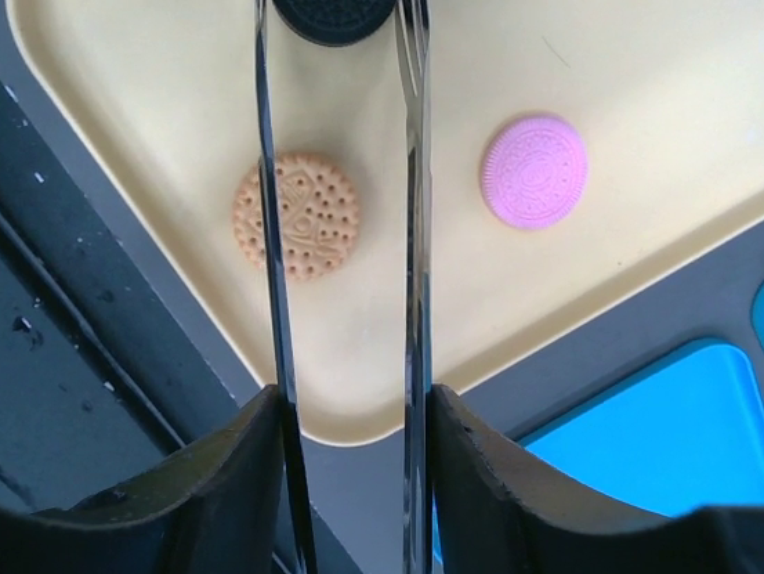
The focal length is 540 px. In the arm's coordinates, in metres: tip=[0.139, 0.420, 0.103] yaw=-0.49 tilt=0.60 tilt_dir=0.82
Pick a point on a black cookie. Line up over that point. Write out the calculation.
Black cookie: pixel (330, 14)
Where the gripper would land: (324, 310)
Offset right in the picture: about 0.001 m
Offset up in the picture: about 0.109 m
Picture right, in the arm's axes = (cos(yaw), sin(yaw)) = (cos(-0.49), sin(-0.49)) = (0.882, -0.471)
Picture up, in the arm's axes = (-sin(yaw), cos(yaw)) = (0.471, 0.882)
Move = offset right * picture right + offset up * picture up = 0.001 * (0.882, -0.471) + 0.109 * (0.471, 0.882) = (0.052, 0.096) m
Goal = tip + move = (0.139, 0.420) + (0.052, 0.096) = (0.191, 0.516) m
Length of the move = sqrt(0.052^2 + 0.096^2) = 0.109 m
Lined up already (within 0.02 m)? 0.109 >= 0.02, so no
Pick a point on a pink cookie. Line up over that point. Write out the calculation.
Pink cookie: pixel (535, 159)
Where the gripper would land: (324, 310)
Offset right in the picture: about 0.084 m
Offset up in the picture: about 0.063 m
Picture right, in the arm's axes = (cos(yaw), sin(yaw)) = (cos(-0.49), sin(-0.49)) = (0.882, -0.471)
Picture up, in the arm's axes = (-sin(yaw), cos(yaw)) = (0.471, 0.882)
Move = offset right * picture right + offset up * picture up = 0.084 * (0.882, -0.471) + 0.063 * (0.471, 0.882) = (0.104, 0.016) m
Goal = tip + move = (0.139, 0.420) + (0.104, 0.016) = (0.243, 0.436) m
Length of the move = sqrt(0.104^2 + 0.016^2) = 0.105 m
Lined up already (within 0.02 m)? 0.105 >= 0.02, so no
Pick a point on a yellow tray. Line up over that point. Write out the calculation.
Yellow tray: pixel (683, 83)
Where the gripper would land: (324, 310)
Offset right in the picture: about 0.149 m
Offset up in the picture: about 0.094 m
Picture right, in the arm's axes = (cos(yaw), sin(yaw)) = (cos(-0.49), sin(-0.49)) = (0.882, -0.471)
Picture up, in the arm's axes = (-sin(yaw), cos(yaw)) = (0.471, 0.882)
Move = offset right * picture right + offset up * picture up = 0.149 * (0.882, -0.471) + 0.094 * (0.471, 0.882) = (0.176, 0.013) m
Goal = tip + move = (0.139, 0.420) + (0.176, 0.013) = (0.315, 0.433) m
Length of the move = sqrt(0.176^2 + 0.013^2) = 0.176 m
Lined up already (within 0.02 m)? 0.176 >= 0.02, so no
